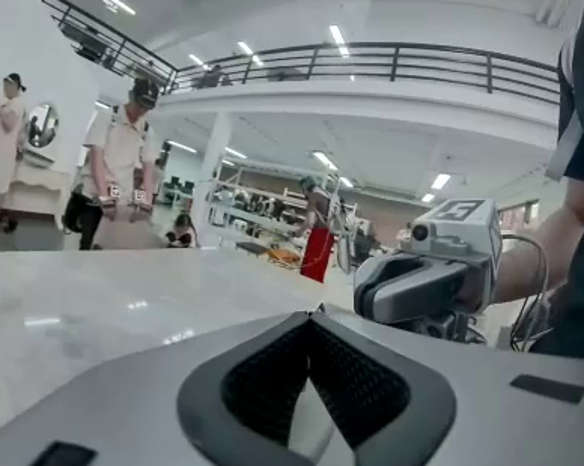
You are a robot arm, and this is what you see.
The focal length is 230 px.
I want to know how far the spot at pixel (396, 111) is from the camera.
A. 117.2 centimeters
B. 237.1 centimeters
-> B
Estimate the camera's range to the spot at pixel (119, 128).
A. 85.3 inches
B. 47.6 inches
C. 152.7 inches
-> B
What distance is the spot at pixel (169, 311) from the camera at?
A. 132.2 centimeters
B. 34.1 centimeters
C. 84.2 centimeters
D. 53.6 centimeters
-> D
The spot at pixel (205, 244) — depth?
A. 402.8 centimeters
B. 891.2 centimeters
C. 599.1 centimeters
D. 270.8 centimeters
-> A
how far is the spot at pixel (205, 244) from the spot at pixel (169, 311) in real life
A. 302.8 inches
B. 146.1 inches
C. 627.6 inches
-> B
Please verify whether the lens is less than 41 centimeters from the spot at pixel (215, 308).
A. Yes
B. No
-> B
